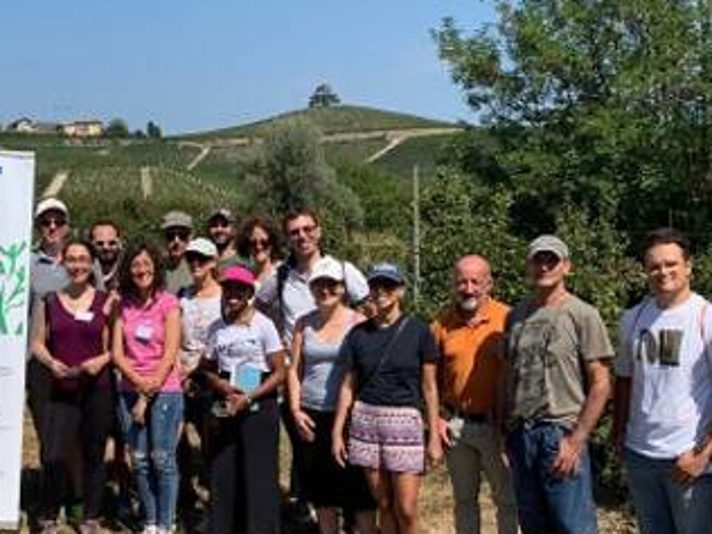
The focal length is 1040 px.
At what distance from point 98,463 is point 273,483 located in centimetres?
100

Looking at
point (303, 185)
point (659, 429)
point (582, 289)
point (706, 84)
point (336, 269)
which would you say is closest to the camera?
point (659, 429)

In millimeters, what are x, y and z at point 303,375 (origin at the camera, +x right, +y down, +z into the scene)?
(-270, 548, 5229)

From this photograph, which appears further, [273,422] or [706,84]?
[706,84]

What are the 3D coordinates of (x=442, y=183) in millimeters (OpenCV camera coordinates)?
(858, -838, 10733)

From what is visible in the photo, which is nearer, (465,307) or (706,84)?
(465,307)

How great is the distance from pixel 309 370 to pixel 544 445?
4.22 ft

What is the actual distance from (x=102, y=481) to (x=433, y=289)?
4957 millimetres

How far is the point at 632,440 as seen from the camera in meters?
4.34

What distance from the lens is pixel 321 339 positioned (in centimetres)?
513

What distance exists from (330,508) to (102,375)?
1.40 m

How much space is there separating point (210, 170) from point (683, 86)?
51.2 meters

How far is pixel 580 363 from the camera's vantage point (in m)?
4.39

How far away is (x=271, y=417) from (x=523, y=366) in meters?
1.54

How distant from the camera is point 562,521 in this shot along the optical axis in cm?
445

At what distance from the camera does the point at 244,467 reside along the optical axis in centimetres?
545

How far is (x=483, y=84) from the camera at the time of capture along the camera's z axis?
17.6m

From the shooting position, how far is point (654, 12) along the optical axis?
15045 mm

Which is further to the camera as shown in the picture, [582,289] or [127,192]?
[127,192]

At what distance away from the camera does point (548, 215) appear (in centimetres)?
1627

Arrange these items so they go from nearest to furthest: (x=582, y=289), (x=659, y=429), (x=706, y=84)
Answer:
(x=659, y=429) < (x=582, y=289) < (x=706, y=84)

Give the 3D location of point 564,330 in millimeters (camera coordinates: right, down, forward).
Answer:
(839, 261, 4359)

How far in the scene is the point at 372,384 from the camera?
4730 mm
